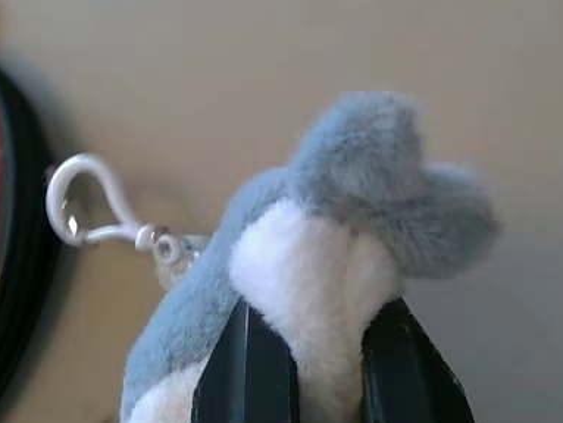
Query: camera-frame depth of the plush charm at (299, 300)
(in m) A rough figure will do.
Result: 0.10
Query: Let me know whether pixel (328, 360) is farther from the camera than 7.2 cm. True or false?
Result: true
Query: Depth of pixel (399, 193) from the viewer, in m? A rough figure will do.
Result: 0.10
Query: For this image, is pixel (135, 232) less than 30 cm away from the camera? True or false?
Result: true
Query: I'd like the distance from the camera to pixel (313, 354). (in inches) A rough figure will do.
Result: 4
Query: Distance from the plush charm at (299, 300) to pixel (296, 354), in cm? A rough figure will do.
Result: 1
